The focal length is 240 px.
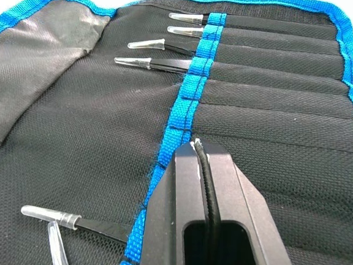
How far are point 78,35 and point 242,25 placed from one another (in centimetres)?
11.2

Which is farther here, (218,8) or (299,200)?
(218,8)

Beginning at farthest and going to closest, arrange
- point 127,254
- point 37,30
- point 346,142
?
point 37,30 > point 346,142 > point 127,254

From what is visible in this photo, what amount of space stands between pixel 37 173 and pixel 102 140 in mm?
32

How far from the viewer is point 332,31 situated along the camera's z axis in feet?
0.506

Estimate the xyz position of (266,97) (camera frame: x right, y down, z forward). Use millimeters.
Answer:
(47, -18, 124)

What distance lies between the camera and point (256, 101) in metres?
0.122

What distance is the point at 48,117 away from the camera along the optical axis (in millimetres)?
123

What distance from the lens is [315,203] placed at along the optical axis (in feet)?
0.292

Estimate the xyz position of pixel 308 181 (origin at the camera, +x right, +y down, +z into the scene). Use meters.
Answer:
(0.051, 0.019, 0.093)

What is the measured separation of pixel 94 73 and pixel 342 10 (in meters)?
0.166

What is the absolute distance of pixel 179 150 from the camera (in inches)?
3.18

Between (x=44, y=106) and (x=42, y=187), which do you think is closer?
(x=42, y=187)

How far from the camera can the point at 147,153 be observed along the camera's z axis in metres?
0.108

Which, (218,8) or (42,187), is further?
(218,8)

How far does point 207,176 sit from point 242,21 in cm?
13.4

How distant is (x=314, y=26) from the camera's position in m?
0.157

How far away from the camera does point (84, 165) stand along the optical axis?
10.6 cm

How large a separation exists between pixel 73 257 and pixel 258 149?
0.084m

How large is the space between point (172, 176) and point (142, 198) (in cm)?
3.3

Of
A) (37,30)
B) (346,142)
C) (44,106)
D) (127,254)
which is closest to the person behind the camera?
(127,254)

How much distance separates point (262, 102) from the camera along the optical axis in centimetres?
12.2

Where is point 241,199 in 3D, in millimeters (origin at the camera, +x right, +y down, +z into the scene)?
(17, 17, 63)
